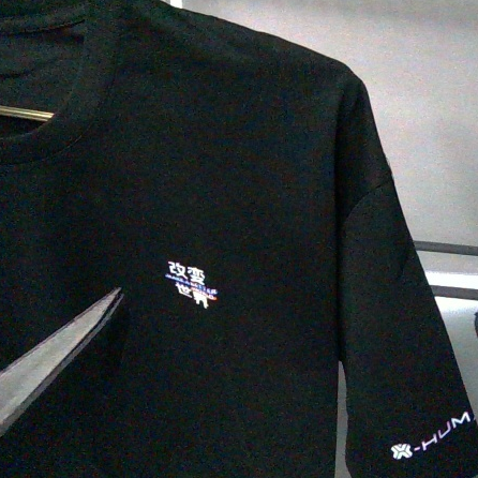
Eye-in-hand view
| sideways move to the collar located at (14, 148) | Left: 6.4 in. |
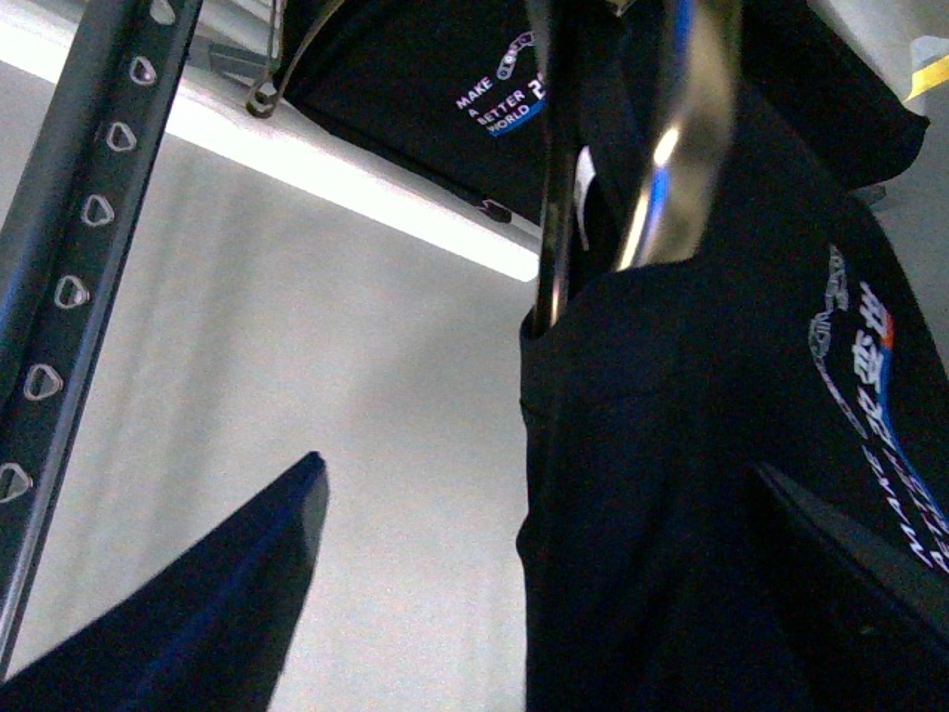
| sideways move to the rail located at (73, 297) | Left: 9.2 in. |
